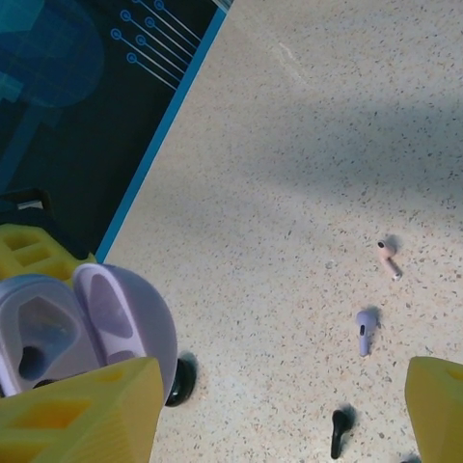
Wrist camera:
- Which vertical line of a 3x3 composition grid lies farther from the black earbud at <339, 431>: left or right?
- left
- Which of the black earbud at <339, 431> or the lavender earbud at <365, 330> leaves more empty space between itself and the top of the image?
- the black earbud
- In the camera image, with column numbers increasing leftward, does the black earbud at <339, 431> have a larger or smaller column number than the gripper?
- smaller
